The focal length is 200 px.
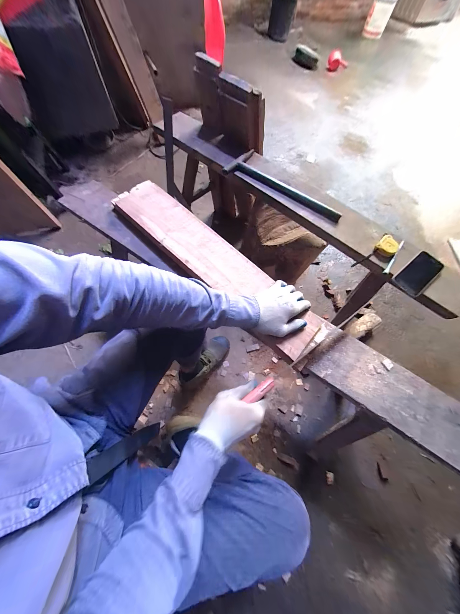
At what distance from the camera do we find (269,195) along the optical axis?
2.235 feet

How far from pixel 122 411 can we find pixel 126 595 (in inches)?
10.73

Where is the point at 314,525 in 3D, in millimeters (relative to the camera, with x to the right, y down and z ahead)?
(317, 818, 762)

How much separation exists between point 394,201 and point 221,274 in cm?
174.3

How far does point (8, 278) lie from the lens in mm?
200

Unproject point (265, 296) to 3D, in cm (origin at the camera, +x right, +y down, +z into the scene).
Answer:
(7.7, -2.4, 43.9)

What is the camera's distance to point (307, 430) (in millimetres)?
817

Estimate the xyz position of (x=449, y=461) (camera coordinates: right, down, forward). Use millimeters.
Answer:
(419, 294, 388)

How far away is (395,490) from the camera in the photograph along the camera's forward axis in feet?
2.381

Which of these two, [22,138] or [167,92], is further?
[167,92]

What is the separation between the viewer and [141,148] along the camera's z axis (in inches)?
54.41

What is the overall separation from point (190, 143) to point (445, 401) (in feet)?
3.565

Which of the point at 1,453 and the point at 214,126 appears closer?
the point at 1,453

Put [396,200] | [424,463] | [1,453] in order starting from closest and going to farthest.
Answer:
[1,453], [424,463], [396,200]

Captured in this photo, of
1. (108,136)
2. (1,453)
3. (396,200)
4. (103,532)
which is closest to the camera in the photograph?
(1,453)

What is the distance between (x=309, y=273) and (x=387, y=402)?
832 mm

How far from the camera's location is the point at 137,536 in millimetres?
235

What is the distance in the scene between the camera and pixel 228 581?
321 mm

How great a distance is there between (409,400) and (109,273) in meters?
0.620

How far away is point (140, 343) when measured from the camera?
455mm

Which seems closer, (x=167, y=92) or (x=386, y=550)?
(x=386, y=550)

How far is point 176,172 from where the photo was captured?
132.3 centimetres

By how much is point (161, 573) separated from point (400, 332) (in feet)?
4.116
